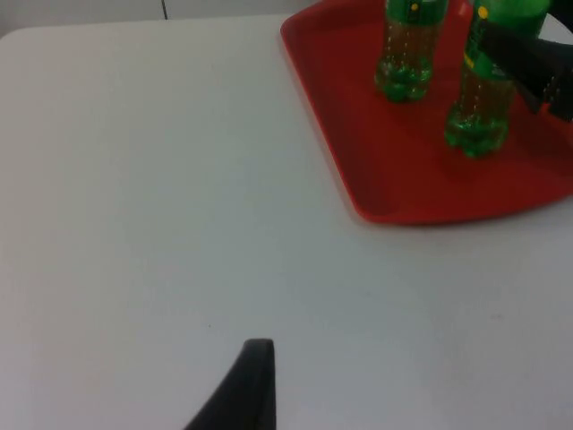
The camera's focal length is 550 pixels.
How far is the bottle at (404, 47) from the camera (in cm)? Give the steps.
Real size ~ 5.1 cm
Edges: (384, 45), (434, 52)
Size in the image = sqrt((434 - 384)**2 + (52 - 45)**2) = 50 px
Depth = focal length * real size / size in the image = 550 * 5.1 / 50 = 56.1 cm
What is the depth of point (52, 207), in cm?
52.0
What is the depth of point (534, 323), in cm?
44.0
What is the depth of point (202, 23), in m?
0.722
